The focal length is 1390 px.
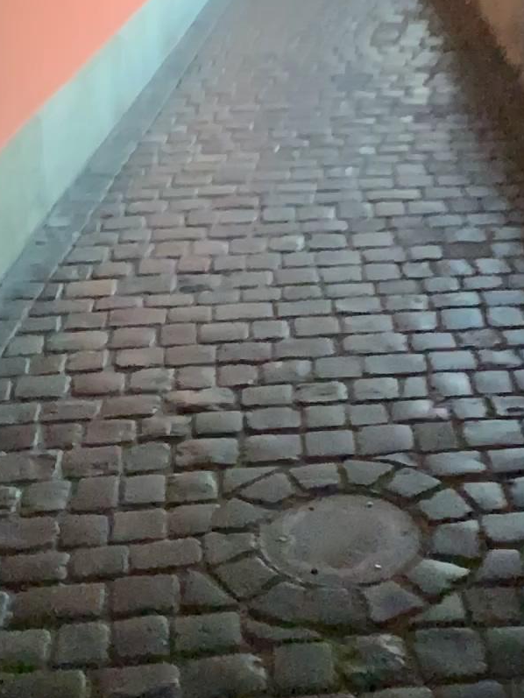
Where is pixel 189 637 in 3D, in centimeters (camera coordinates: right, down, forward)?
(-10, 41, 206)

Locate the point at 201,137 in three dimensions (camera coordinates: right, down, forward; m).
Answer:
(-0.17, -0.61, 4.01)

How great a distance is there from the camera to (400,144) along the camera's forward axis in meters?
3.91

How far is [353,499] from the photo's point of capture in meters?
2.35

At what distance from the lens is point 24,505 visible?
2392 millimetres

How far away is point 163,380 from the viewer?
275 cm

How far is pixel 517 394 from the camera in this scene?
8.61 ft

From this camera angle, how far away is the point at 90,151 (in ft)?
12.9

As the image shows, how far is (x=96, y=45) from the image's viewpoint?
4.03 m

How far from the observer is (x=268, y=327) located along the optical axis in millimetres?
2928

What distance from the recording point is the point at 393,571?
7.13ft
